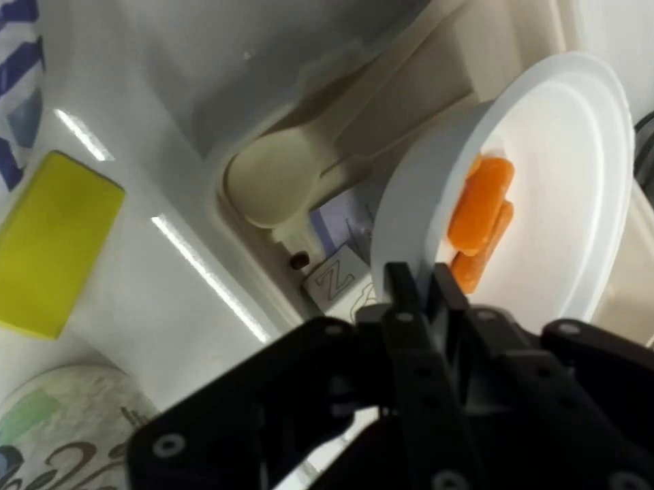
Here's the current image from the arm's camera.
hey which is further back, point (x=69, y=162) or point (x=218, y=361) Answer: Point (x=218, y=361).
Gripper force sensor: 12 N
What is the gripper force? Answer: The gripper force is 12 N.
which one is more distant the yellow block at (x=41, y=246) or the small cube at (x=334, y=282) Answer: The small cube.
What is the depth separation between point (x=480, y=401) and point (x=417, y=279), the farther of the two (millimetres)? Answer: Approx. 48 mm.
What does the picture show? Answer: A black gripper is at the rim of a tilted white bowl holding orange pieces, above a tray with a pale spoon and a lettered block, with a yellow block off to the left.
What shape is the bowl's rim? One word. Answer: Round
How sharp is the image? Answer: It is a little soft and grainy.
Compared with point (x=122, y=75), is the pale spoon at (x=272, y=176) closer to the camera? Return a boolean. Answer: False
